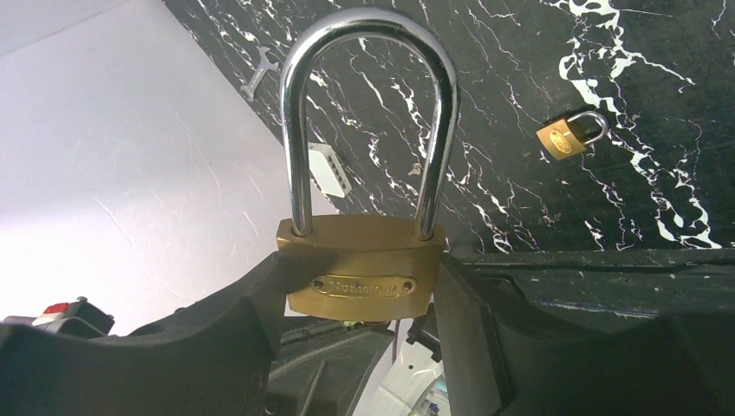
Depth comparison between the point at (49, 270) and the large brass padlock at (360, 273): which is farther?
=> point at (49, 270)
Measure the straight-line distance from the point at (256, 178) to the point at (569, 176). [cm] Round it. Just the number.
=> 62
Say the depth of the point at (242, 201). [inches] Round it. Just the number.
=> 31
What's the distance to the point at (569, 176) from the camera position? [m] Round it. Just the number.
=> 0.38
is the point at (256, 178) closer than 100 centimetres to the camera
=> Yes
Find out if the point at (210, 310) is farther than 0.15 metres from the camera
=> No
